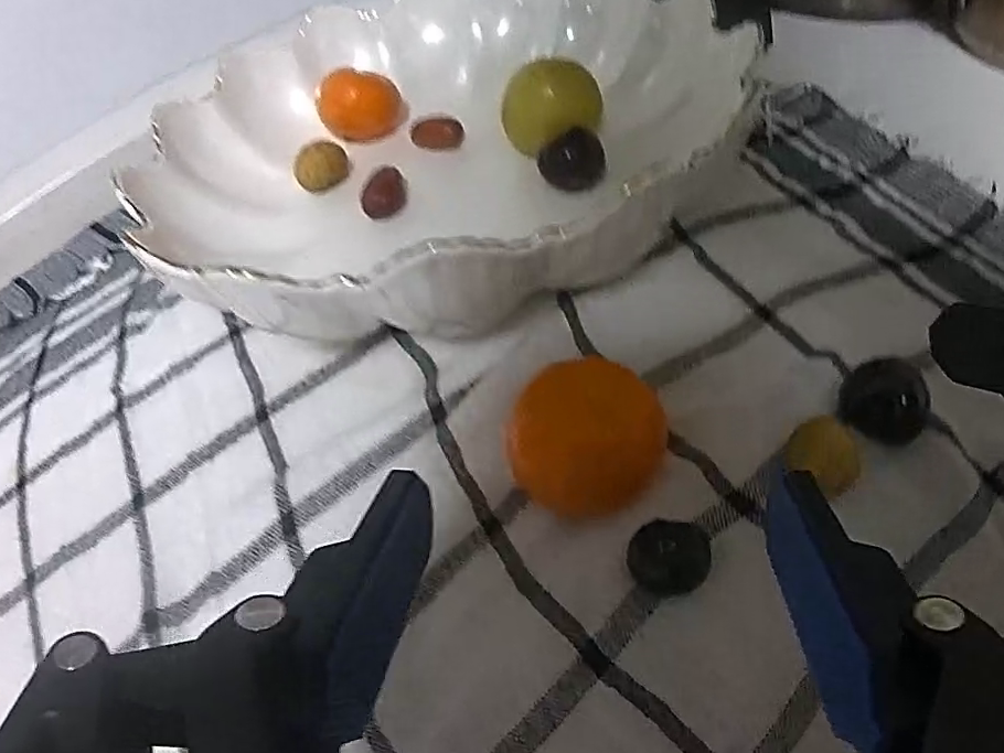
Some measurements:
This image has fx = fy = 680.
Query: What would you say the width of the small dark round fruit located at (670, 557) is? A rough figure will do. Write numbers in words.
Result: one inch
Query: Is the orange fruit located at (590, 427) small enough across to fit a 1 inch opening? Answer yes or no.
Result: no
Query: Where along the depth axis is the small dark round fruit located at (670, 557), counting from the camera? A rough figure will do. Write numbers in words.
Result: seven inches
